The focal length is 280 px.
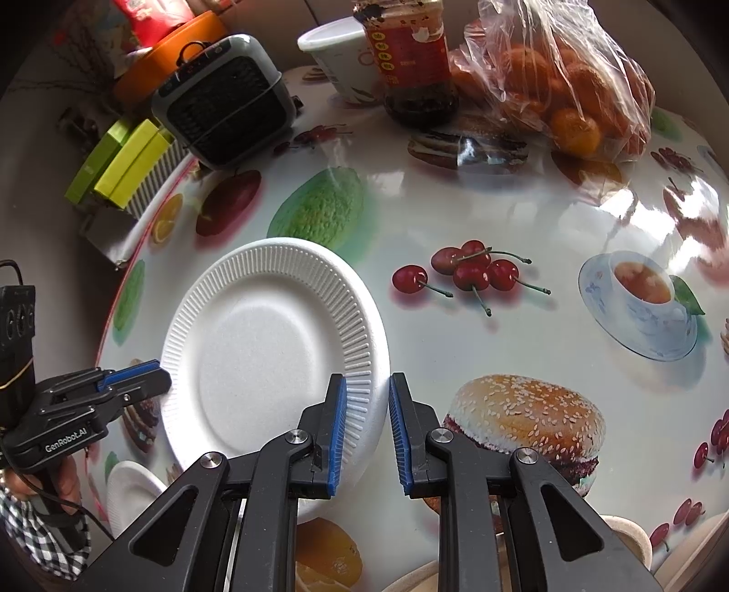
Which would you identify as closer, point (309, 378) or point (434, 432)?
point (434, 432)

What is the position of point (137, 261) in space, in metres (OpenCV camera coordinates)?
(-0.290, -0.062, 0.270)

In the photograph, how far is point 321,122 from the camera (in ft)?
0.784

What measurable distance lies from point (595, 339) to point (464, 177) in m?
0.131

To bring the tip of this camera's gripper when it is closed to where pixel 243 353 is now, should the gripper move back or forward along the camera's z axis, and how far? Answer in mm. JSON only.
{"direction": "forward", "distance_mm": 35}

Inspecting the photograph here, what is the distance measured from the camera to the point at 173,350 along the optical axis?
174mm

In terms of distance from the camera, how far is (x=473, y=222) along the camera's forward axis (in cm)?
15.3

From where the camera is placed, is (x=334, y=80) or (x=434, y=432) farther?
(x=334, y=80)

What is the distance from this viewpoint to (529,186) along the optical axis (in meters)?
0.150

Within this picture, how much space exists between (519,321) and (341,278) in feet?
0.311

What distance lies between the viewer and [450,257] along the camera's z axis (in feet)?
0.492

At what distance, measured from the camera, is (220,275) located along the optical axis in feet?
0.591

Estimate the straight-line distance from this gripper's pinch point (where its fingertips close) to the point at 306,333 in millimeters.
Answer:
47

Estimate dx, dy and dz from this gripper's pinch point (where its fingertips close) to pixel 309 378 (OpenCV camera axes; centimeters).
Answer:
(-3.0, 0.1, 1.6)

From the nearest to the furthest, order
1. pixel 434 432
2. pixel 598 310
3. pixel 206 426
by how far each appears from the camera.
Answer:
pixel 434 432, pixel 598 310, pixel 206 426

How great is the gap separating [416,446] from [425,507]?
67 mm

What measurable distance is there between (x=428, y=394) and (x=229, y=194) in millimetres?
253

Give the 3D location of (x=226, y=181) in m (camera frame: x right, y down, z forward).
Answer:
(-0.148, -0.138, 0.253)

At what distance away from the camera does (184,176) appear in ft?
0.986

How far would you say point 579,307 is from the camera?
0.118m

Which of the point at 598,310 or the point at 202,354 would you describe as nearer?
the point at 598,310

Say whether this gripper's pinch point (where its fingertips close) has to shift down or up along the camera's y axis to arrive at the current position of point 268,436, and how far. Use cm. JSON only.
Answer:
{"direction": "down", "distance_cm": 3.5}

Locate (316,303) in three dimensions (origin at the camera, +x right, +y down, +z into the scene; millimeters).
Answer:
(-26, -4, 154)

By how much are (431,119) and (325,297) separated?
0.170m

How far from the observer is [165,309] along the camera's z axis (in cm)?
21.7

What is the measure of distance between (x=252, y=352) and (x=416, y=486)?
0.426ft

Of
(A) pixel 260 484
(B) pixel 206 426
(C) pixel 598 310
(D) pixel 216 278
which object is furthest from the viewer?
(D) pixel 216 278
